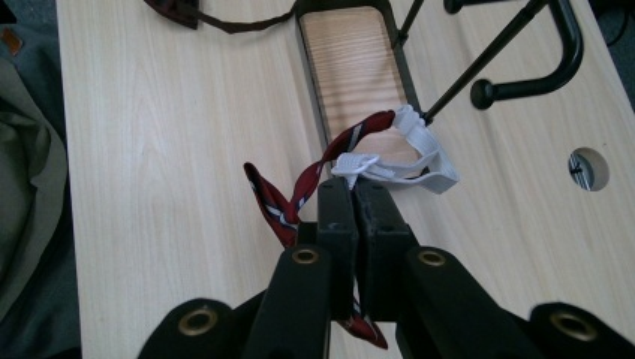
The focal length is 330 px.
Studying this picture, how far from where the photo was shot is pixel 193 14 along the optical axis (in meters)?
0.316

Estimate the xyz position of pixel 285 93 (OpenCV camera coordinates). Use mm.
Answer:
(-31, -87, 326)

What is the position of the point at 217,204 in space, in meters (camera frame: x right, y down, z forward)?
(-0.090, 0.022, 0.296)

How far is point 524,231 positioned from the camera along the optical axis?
326 mm

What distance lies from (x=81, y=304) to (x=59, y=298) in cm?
11.4

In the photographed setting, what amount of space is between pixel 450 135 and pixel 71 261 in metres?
0.429

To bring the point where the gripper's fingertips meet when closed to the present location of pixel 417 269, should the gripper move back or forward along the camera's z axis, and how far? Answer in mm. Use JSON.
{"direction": "back", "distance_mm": 45}

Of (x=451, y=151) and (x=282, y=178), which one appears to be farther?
(x=451, y=151)

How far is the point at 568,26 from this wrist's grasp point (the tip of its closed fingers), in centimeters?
13.3

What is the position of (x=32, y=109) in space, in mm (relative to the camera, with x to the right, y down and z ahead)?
(-306, -76, 348)

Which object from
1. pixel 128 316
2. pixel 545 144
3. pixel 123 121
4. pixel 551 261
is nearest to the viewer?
pixel 128 316

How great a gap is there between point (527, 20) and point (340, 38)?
0.649 ft

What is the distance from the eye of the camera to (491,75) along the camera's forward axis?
361mm

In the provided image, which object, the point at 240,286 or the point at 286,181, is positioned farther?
the point at 286,181

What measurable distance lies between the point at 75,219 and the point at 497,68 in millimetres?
451

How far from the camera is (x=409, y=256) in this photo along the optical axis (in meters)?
0.072

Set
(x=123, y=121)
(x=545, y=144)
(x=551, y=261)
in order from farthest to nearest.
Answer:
(x=545, y=144)
(x=551, y=261)
(x=123, y=121)

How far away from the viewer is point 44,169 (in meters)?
0.345

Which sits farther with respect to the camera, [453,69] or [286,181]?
[453,69]

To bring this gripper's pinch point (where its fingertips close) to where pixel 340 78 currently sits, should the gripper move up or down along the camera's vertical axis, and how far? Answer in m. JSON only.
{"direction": "up", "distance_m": 0.110}

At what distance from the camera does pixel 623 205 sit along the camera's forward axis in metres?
0.344

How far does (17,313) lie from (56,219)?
0.346ft

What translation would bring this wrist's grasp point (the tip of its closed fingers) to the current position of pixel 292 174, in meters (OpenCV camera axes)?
(-0.031, -0.014, 0.198)

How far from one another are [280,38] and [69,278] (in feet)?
1.127

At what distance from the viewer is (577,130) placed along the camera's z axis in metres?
0.357

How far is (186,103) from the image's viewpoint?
312mm

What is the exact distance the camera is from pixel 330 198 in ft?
0.308
